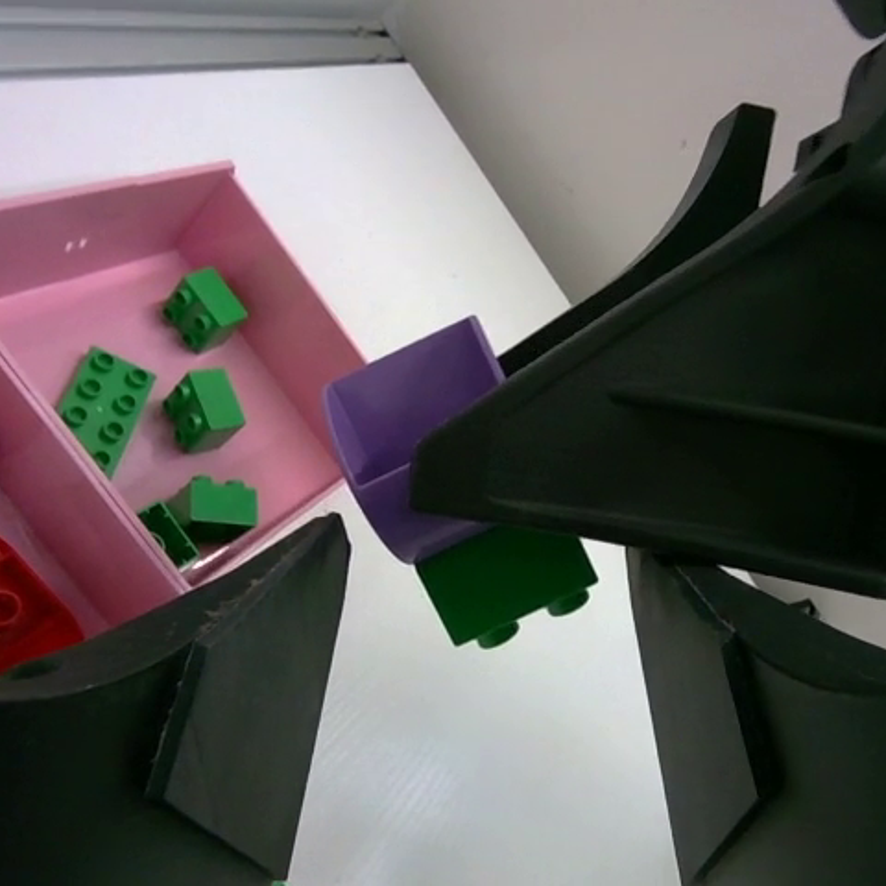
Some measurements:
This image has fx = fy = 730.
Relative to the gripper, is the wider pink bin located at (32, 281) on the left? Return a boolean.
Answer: true
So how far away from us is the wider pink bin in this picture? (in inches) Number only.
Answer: 13.1
